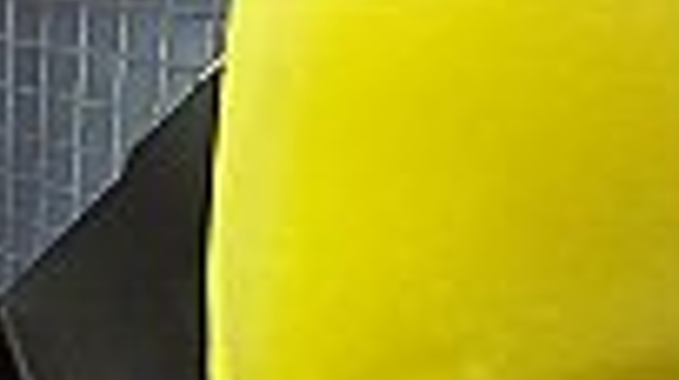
is the surface at (49, 123) closer than 300 mm to the camera Answer: no
From where the camera is, is the surface at (69, 176) the more distant one compared to the surface at (103, 350)? Answer: yes
I need to know: is the surface at (156, 143) over 400 mm from the camera? Answer: no
